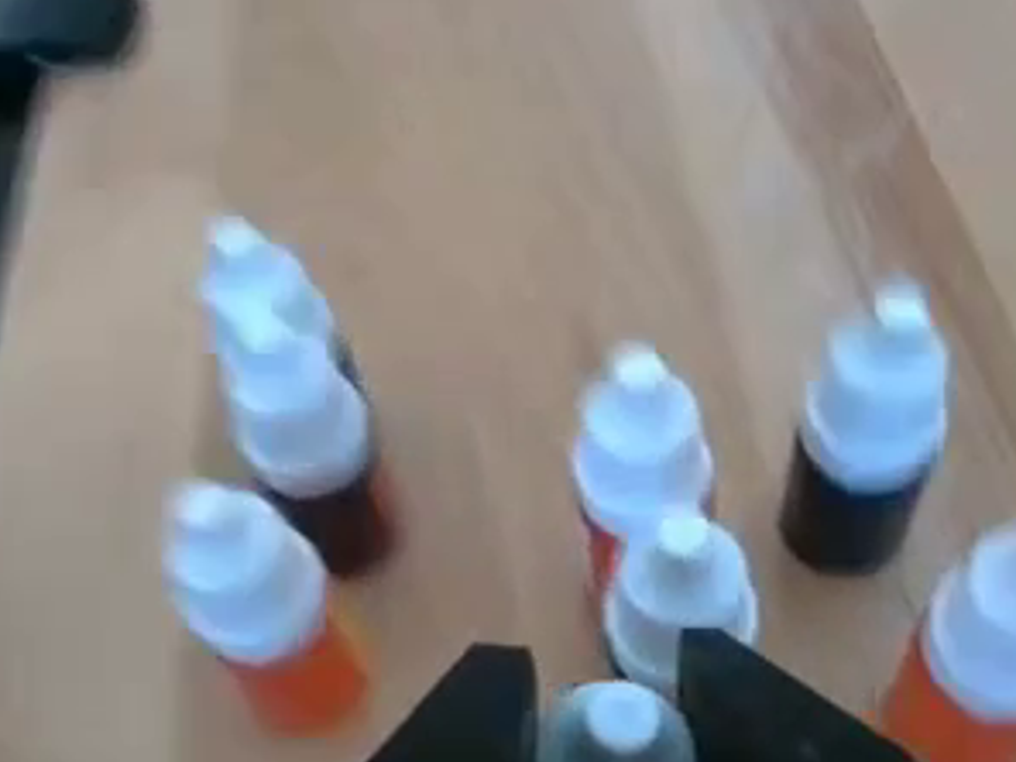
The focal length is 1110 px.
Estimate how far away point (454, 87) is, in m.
0.240
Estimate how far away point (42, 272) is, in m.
0.224
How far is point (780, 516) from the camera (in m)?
0.168
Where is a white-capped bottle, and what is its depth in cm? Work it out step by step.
Pixel: (677, 592)
Edge pixels: (609, 640), (743, 556)
Size in pixels = √((743 − 609)² + (640 − 556)²) = 158 px
True size ≈ 1.8 cm
Distance from the camera = focal length × true size / size in pixels = 1110 × 1.8 / 158 = 12.6 cm
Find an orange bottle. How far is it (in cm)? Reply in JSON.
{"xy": [997, 660], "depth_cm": 12.0}
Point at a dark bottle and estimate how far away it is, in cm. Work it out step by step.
Pixel: (876, 403)
Edge pixels: (806, 412), (942, 446)
Size in pixels = √((942 − 806)² + (446 − 412)²) = 140 px
True size ≈ 1.8 cm
Distance from the camera = focal length × true size / size in pixels = 1110 × 1.8 / 140 = 14.3 cm
